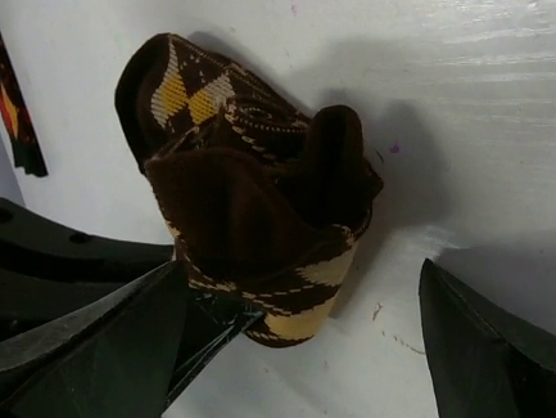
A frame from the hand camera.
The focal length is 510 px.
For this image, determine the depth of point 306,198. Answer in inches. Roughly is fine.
5 inches.
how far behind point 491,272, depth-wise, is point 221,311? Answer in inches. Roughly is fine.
2 inches.
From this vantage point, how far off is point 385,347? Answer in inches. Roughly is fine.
7 inches.
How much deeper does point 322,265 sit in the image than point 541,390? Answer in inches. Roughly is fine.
3 inches.
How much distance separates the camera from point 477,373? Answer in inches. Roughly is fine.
4 inches.
